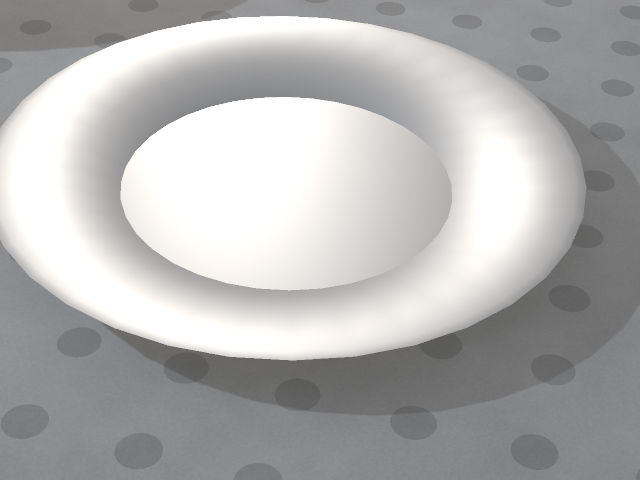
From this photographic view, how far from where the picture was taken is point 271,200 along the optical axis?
1.259 ft

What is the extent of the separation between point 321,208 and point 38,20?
165mm

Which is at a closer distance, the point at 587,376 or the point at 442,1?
the point at 587,376

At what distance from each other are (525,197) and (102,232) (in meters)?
0.127

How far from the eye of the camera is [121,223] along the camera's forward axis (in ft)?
1.215

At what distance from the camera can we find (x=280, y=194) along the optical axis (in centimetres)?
38.6

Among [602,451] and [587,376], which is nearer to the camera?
[602,451]

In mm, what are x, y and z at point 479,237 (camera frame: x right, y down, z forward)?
(47, -1, 362)

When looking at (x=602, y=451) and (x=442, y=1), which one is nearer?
(x=602, y=451)

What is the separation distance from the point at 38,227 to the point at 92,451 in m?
0.079

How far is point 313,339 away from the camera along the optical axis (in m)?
0.320

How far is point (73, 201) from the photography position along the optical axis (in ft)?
1.214

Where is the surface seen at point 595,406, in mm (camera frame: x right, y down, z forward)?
(72, 43, 323)

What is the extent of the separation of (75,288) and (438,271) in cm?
10.1

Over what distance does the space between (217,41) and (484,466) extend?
204mm

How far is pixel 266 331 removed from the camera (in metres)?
0.323

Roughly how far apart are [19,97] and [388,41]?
132 millimetres

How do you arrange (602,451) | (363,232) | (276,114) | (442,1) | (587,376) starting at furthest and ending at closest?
(442,1) > (276,114) > (363,232) > (587,376) > (602,451)

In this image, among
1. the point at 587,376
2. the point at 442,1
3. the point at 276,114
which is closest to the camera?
the point at 587,376

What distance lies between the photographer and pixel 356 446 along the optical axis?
1.016 ft

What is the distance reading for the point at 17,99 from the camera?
1.422ft

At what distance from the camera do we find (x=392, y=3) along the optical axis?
49.9 centimetres

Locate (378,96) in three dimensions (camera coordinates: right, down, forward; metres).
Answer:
(0.020, -0.050, 0.429)
